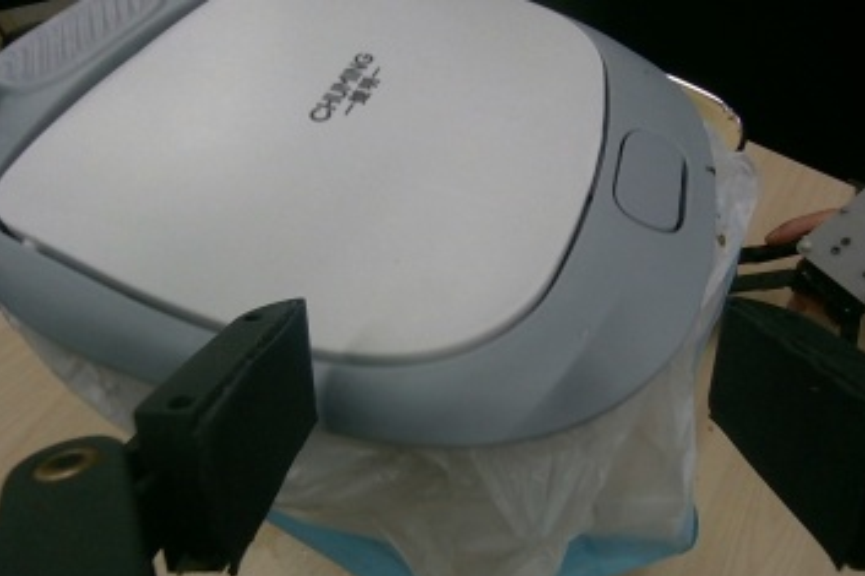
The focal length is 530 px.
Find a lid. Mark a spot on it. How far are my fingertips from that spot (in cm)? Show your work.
Where the fingertips would meet: at (506, 329), depth ≈ 11.4 cm
Lid: at (332, 150), depth ≈ 15.3 cm
Ahead = object depth - fingertip depth = 15.3 - 11.4 = 3.9 cm
Right of the fingertips ≈ -4.7 cm
Down from the fingertips ≈ -4.9 cm
Distance = √(ahead² + right² + down²) = √(3.9² + (-4.7)² + (-4.9)²) = 7.8 cm
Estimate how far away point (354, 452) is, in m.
0.12
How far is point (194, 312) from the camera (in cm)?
11.8
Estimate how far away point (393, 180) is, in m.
0.15
